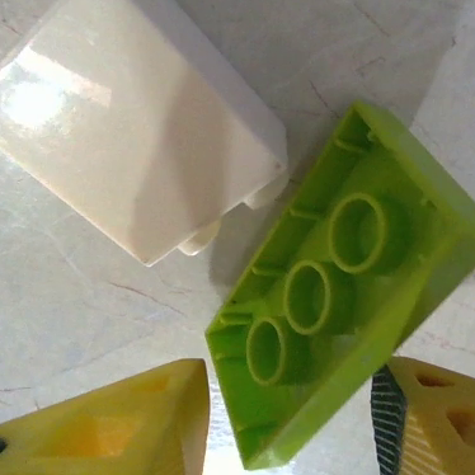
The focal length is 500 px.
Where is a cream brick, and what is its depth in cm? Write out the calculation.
Position in the image: (126, 127)
Edges: (38, 26), (225, 214)
Size in pixels = sqrt((225 - 38)^2 + (214 - 26)^2) = 265 px
True size ≈ 3.8 cm
Depth = focal length * true size / size in pixels = 500 * 3.8 / 265 = 7.2 cm
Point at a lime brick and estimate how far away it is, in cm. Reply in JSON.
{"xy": [348, 272], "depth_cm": 6.8}
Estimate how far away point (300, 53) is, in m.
0.082
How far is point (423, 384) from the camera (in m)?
0.080
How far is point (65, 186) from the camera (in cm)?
7.8
